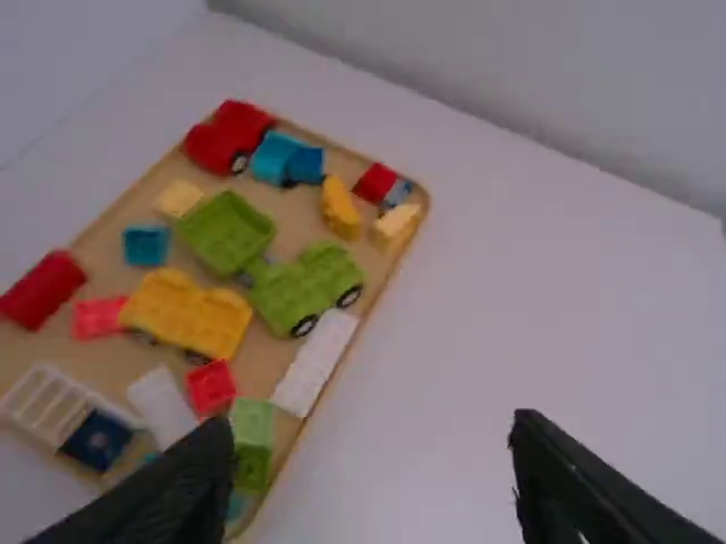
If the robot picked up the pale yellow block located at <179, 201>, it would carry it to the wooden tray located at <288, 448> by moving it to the right in the frame.
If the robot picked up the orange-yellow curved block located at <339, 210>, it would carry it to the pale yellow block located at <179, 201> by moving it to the left in the frame.
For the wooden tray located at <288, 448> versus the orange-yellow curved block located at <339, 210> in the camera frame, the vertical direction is down.
